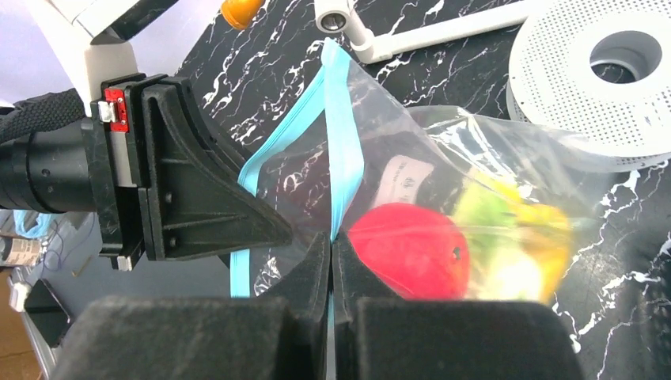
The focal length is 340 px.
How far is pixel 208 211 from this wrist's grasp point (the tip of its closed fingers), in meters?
0.096

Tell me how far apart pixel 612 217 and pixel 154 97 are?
43.6 cm

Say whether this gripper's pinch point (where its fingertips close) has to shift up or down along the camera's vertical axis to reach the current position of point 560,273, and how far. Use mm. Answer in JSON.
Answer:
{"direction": "down", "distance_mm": 68}

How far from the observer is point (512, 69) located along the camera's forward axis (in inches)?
14.35

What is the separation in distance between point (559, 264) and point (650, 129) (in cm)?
15.3

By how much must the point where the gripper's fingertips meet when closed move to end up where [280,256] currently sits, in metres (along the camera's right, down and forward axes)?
(-0.037, 0.026, 0.094)

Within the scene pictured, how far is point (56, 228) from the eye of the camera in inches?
29.65

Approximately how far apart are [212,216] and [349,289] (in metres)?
0.147

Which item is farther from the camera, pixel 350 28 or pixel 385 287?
pixel 350 28

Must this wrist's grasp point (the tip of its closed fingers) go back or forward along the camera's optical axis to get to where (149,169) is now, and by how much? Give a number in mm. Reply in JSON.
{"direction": "forward", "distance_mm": 28}

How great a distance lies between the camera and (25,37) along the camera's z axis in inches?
20.98

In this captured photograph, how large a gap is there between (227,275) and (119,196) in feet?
1.310

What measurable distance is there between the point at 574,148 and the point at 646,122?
5.8 cm

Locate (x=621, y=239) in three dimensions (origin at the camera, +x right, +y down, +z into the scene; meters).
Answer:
(0.299, 0.048, 0.355)

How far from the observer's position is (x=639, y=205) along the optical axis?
354 millimetres

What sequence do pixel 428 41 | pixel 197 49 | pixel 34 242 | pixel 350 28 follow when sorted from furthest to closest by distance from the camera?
pixel 34 242 > pixel 197 49 > pixel 428 41 > pixel 350 28

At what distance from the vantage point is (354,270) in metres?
0.097

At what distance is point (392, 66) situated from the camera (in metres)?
0.496

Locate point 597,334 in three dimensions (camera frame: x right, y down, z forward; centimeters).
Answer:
(26.9, 14.5, 34.9)

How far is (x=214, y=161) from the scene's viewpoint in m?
0.209

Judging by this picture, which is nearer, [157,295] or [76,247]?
[157,295]

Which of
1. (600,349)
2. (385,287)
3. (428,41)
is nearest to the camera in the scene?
(385,287)

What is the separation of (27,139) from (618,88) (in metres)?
0.458

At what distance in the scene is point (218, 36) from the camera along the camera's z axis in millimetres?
653

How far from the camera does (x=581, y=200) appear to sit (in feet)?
1.229

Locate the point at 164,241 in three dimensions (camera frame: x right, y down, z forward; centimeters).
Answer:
(-9.8, 2.8, 19.6)

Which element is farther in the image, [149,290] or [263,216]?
[149,290]
